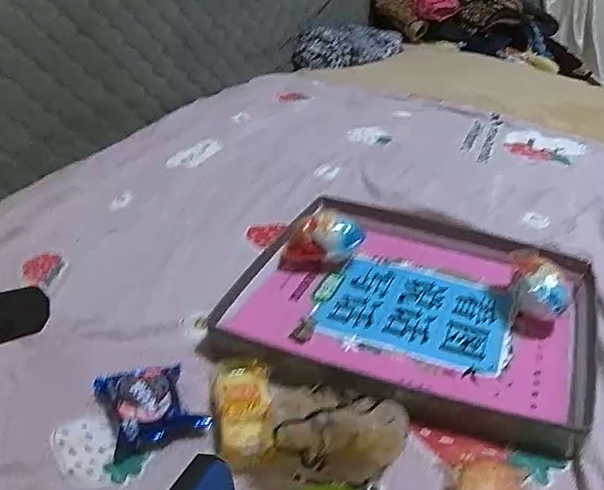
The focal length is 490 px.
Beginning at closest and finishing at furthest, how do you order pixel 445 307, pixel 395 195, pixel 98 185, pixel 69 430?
pixel 69 430 → pixel 445 307 → pixel 395 195 → pixel 98 185

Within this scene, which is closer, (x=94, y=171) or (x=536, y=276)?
(x=536, y=276)

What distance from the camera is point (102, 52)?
2.602ft

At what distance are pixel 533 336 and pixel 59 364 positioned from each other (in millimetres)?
413

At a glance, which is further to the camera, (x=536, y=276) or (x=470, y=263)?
(x=470, y=263)

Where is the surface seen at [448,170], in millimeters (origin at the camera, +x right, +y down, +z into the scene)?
(198, -105, 653)

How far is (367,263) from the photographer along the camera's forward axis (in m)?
0.490

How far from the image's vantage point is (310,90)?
0.984m

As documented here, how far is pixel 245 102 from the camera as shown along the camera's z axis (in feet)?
2.942

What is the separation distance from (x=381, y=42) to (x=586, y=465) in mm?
1376

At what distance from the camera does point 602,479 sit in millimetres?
259

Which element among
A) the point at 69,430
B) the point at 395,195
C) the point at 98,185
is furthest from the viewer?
the point at 98,185

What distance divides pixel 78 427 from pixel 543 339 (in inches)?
15.34

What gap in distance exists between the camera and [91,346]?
1.290 ft

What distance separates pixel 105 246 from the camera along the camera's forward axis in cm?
51.7

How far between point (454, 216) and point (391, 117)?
358 millimetres

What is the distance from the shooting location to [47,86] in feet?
2.324

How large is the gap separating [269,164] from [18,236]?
349 mm

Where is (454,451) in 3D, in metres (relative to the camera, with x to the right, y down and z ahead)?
(0.101, 0.142, 0.303)

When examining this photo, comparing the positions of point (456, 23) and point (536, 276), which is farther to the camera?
point (456, 23)

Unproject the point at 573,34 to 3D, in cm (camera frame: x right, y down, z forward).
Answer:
(125.9, -111.5, 202.7)

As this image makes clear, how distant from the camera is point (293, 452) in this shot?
28.8cm

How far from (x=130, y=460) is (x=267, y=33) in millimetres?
1135
